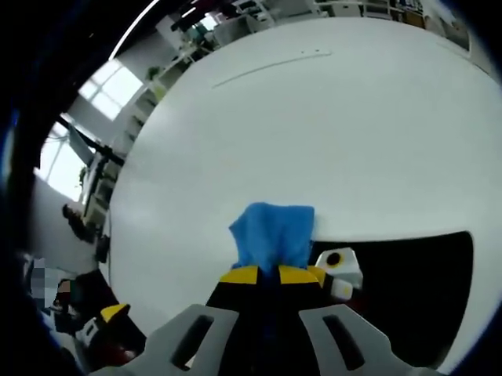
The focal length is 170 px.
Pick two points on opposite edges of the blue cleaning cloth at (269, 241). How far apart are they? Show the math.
Physical size: about 6.0 cm
Edge pixels: (233, 238), (311, 245)
Apparent size = sqrt((311 - 233)^2 + (245 - 238)^2) = 78 px
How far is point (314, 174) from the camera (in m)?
0.15
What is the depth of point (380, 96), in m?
0.15
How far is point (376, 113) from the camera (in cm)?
14.7
